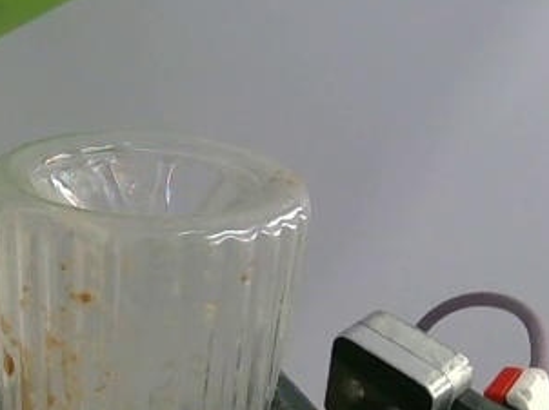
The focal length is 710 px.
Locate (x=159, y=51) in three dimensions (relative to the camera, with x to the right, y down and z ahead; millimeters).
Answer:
(-129, -169, 802)

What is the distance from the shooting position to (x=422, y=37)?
2.578 ft

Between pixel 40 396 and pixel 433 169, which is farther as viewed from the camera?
pixel 433 169

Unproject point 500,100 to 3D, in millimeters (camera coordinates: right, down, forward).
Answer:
(225, -103, 777)

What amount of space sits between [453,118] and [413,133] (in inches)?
1.64

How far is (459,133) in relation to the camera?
30.66 inches

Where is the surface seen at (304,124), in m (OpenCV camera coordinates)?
(0.029, -0.084, 0.789)

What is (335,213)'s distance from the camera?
30.78 inches

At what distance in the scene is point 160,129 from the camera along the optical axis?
797 millimetres

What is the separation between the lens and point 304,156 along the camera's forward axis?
0.79m

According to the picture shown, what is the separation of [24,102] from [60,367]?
772mm

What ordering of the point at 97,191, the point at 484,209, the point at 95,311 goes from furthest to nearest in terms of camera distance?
1. the point at 484,209
2. the point at 97,191
3. the point at 95,311

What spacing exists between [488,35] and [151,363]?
0.75m

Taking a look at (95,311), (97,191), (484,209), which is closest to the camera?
(95,311)

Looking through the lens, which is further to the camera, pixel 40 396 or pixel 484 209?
pixel 484 209

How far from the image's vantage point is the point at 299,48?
793 millimetres

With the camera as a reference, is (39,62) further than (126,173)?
Yes

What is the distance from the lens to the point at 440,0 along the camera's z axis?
78.6 cm

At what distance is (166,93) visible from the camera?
79.9cm

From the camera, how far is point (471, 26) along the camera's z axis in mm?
783

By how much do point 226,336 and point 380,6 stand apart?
0.73m

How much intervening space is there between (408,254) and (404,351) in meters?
0.54

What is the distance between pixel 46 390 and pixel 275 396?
0.133 feet
